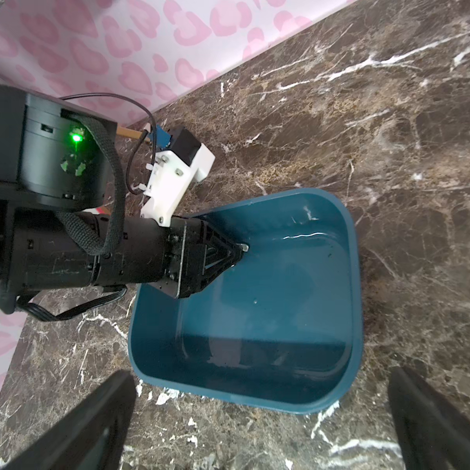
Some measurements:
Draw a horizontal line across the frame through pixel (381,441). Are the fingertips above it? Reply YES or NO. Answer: YES
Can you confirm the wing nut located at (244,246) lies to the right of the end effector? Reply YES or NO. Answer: NO
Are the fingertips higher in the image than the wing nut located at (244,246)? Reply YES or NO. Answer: NO
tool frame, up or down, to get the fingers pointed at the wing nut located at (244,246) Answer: down
